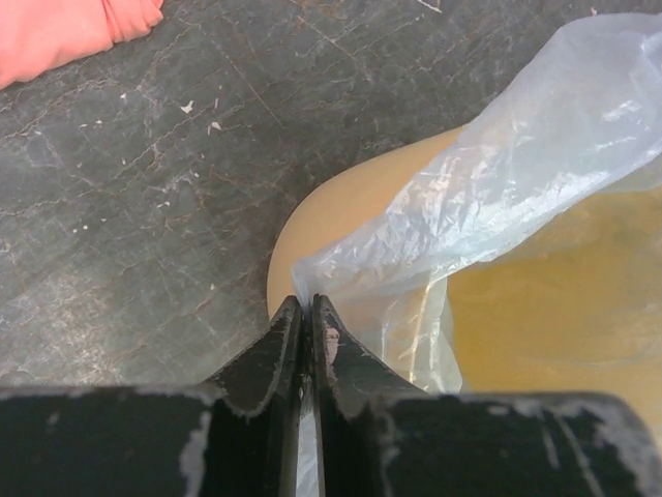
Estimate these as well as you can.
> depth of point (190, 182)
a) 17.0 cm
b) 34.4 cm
b) 34.4 cm
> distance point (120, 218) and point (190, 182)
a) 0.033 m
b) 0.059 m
b) 0.059 m
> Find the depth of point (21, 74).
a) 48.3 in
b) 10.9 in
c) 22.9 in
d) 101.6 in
b) 10.9 in
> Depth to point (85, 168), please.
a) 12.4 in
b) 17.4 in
a) 12.4 in
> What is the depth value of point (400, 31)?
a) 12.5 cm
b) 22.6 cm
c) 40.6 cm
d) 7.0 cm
c) 40.6 cm
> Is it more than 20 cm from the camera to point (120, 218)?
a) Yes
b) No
a) Yes
